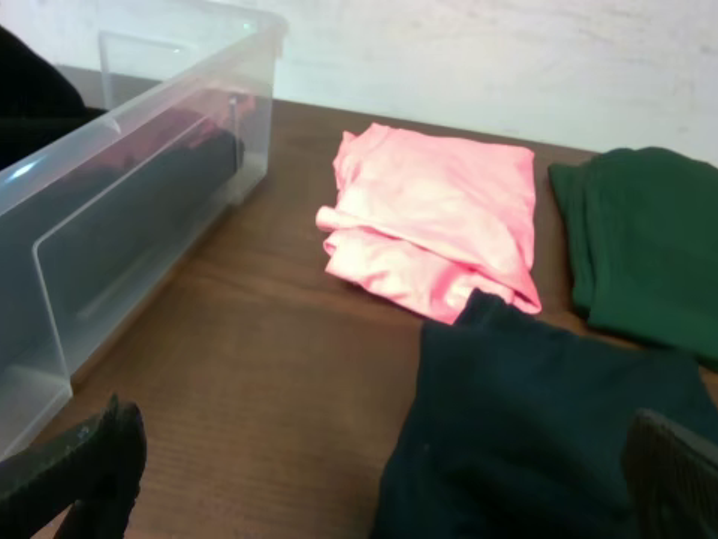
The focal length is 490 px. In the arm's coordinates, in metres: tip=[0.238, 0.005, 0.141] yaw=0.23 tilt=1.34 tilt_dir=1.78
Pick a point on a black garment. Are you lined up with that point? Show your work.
Black garment: pixel (501, 470)
Going straight down, the gripper lands: below the picture
Error right in the picture ≈ 0.064 m
Error up in the picture ≈ 0.065 m
Picture right, in the arm's axes = (cos(yaw), sin(yaw)) = (cos(0.23), sin(0.23)) = (0.974, 0.228)
Picture up, in the arm's axes = (-sin(yaw), cos(yaw)) = (-0.228, 0.974)
Move = error right × picture right + error up × picture up = 0.064 × (0.974, 0.228) + 0.065 × (-0.228, 0.974) = (0.048, 0.078) m
New position = tip + move = (0.238, 0.005) + (0.048, 0.078) = (0.286, 0.083) m
Distance to move = √(0.048² + 0.078²) = 0.092 m
Lined up (within 0.02 m)? 0.092 ≥ 0.02, so no
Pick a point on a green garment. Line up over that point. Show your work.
Green garment: pixel (678, 279)
Going straight down, the gripper lands: below the picture
Error right in the picture ≈ 0.216 m
Error up in the picture ≈ 0.210 m
Picture right, in the arm's axes = (cos(yaw), sin(yaw)) = (cos(0.23), sin(0.23)) = (0.974, 0.228)
Picture up, in the arm's axes = (-sin(yaw), cos(yaw)) = (-0.228, 0.974)
Move = error right × picture right + error up × picture up = 0.216 × (0.974, 0.228) + 0.210 × (-0.228, 0.974) = (0.163, 0.254) m
New position = tip + move = (0.238, 0.005) + (0.163, 0.254) = (0.401, 0.259) m
Distance to move = √(0.163² + 0.254²) = 0.302 m
Lined up before the move (within 0.02 m)? 0.302 ≥ 0.02, so no
